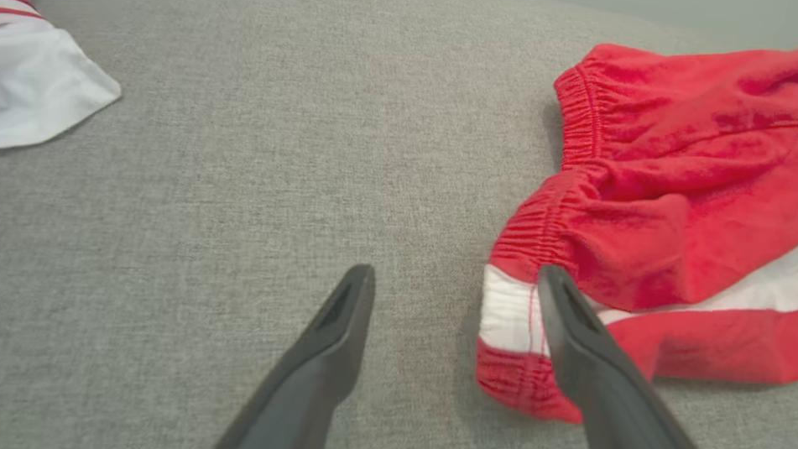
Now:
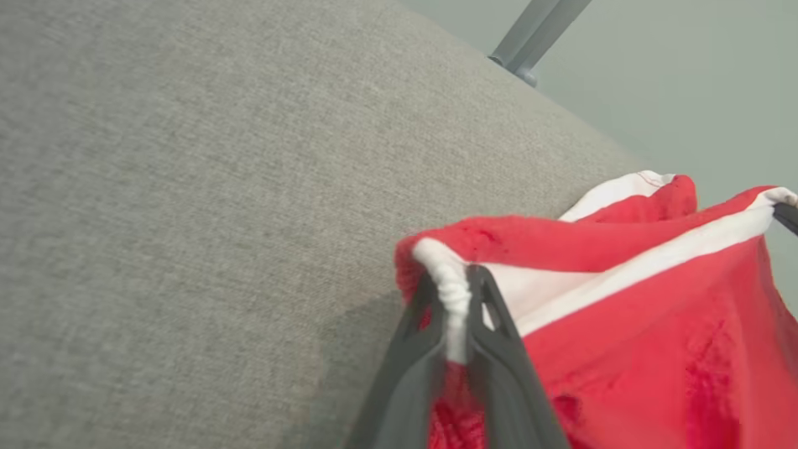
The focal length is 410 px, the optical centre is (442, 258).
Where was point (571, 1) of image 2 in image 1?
out of view
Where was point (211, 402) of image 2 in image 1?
[361, 167]
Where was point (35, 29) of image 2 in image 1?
[189, 35]
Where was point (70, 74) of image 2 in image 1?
[218, 49]
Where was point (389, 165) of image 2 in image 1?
[416, 48]
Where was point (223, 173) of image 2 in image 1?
[319, 72]
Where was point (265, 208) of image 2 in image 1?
[350, 83]
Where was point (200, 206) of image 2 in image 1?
[314, 88]
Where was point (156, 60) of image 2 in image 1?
[256, 32]
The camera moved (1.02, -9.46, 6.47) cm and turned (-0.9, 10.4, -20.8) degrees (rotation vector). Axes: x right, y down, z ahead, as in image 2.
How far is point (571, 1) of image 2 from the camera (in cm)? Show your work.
Match in image 1: out of view, so can't triangulate
Estimated depth ≈ 52.4 cm
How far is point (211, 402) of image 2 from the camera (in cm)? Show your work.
Match in image 1: (361, 167)
Lens distortion: small
With the camera's turn undone = (361, 167) rotated by (0.9, -10.4, 20.8) degrees = (323, 118)
Parallax in y = 118 - 402 = -284 px
Pixels from centre = 118 - 258 = -140 px
Depth = (focal length · move down - pixels from centre · move ahead) / parallax = (410 · (-9.46) - (-140) · 6.47) / (-284) = (-3878.6 - (-905.8)) / (-284) = -2972.8 / (-284) = 10.5 cm
